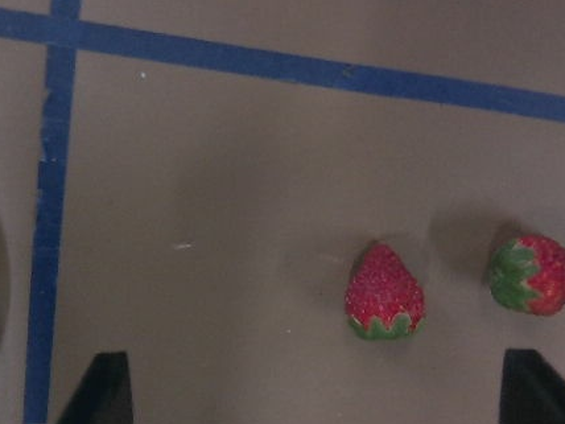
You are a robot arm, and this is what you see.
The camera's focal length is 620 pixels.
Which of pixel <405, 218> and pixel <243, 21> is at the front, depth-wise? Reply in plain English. Pixel <243, 21> is nearer.
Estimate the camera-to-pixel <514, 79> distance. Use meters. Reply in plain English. Roughly 0.235 meters.
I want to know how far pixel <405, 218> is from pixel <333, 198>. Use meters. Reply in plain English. Approximately 0.031 meters.
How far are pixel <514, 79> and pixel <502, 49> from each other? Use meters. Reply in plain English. They're about 0.013 meters apart.
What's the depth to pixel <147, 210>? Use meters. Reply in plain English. Roughly 0.231 meters.
